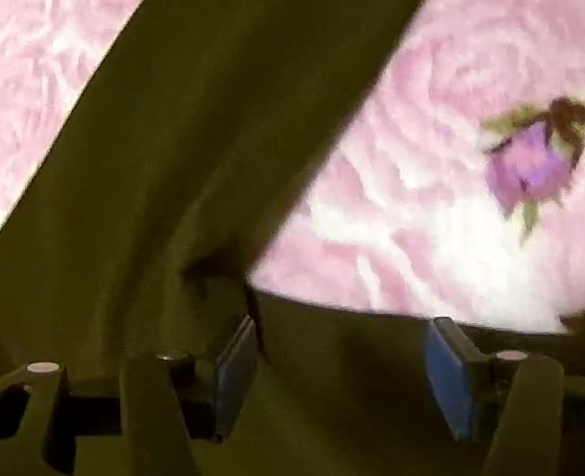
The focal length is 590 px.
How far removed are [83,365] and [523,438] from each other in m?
0.24

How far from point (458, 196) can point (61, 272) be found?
0.649 ft

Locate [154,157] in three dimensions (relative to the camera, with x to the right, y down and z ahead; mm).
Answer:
(-65, -37, 272)

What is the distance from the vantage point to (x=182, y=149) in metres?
0.26

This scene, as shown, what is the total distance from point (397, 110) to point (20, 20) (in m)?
0.32

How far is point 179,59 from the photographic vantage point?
280 mm

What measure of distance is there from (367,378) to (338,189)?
3.05 inches

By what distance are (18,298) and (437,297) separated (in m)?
0.22

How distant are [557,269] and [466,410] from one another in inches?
4.40

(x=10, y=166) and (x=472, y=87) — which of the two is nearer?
(x=472, y=87)

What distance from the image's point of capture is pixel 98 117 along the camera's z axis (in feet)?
0.98

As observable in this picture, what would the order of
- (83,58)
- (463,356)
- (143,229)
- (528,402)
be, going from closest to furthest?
(528,402), (463,356), (143,229), (83,58)

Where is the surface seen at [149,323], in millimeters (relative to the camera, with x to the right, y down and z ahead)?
(-63, 38, 256)

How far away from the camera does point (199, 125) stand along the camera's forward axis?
26.2 cm

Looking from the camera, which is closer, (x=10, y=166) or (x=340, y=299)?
(x=340, y=299)

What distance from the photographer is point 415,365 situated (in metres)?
0.21

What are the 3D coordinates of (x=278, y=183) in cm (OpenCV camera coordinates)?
(-0.6, -2.3, 25.2)

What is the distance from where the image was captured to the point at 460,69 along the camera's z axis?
0.743 feet

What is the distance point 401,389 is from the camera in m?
0.21

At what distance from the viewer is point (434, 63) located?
9.13 inches

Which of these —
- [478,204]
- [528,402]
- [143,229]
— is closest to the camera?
[528,402]

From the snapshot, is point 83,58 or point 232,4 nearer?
point 232,4

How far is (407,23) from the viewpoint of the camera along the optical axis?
24.1 cm
